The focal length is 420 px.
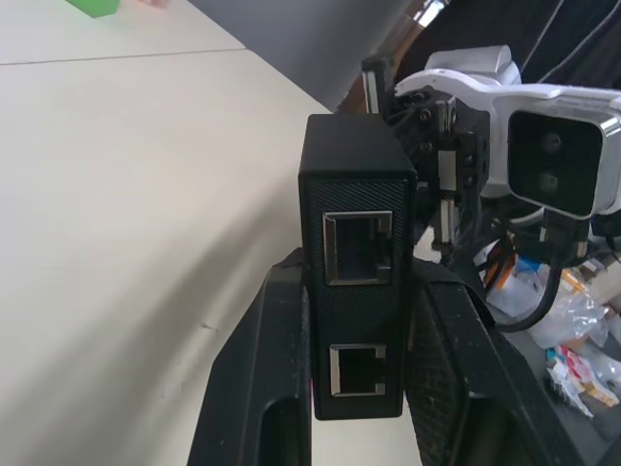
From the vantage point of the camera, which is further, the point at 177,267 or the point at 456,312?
the point at 177,267

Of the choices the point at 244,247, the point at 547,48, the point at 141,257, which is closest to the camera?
the point at 141,257

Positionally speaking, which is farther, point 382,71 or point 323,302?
point 382,71

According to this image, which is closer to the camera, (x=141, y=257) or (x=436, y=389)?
(x=436, y=389)

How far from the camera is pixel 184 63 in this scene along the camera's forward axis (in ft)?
1.589

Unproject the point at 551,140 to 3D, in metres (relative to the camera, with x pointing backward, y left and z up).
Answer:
(-0.149, -0.087, 0.034)

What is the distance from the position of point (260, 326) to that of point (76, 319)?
164mm

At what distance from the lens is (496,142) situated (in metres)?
0.169

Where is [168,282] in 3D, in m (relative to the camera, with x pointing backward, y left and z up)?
(-0.243, 0.082, -0.028)

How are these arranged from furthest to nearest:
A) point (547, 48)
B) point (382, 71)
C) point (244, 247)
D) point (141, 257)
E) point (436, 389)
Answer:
point (547, 48) > point (244, 247) > point (141, 257) > point (382, 71) > point (436, 389)

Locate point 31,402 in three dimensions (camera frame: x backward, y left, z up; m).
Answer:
(-0.164, 0.109, -0.066)

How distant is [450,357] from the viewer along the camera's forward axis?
0.203 ft

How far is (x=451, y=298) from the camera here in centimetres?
7.3

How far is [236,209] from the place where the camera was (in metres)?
0.333

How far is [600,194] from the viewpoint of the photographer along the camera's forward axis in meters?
0.145

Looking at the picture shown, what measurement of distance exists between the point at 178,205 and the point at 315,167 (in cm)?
23.9

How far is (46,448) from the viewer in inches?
6.16

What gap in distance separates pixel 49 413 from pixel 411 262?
0.530ft

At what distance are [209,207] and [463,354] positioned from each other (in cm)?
27.6

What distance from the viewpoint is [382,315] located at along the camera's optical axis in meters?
0.082

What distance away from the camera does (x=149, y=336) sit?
0.212 metres
